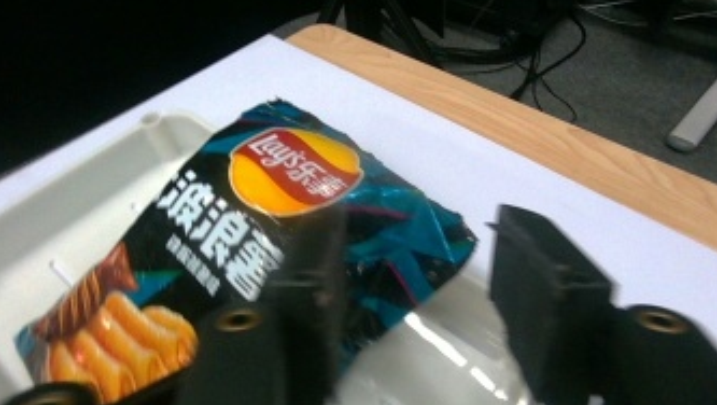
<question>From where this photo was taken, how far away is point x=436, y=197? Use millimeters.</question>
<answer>The range from the camera to point x=436, y=197 is 331 mm.</answer>
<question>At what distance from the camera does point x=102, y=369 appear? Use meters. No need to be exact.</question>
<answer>The camera sees point x=102, y=369 at a depth of 0.19 m.</answer>
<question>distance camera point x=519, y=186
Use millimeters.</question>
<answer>From the lens, point x=519, y=186 is about 329 mm away.</answer>
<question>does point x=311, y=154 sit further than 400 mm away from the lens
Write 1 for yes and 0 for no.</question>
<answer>0</answer>
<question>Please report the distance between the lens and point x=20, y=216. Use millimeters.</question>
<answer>Point x=20, y=216 lies at roughly 311 mm from the camera.</answer>
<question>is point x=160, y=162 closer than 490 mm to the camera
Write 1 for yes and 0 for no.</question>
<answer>1</answer>
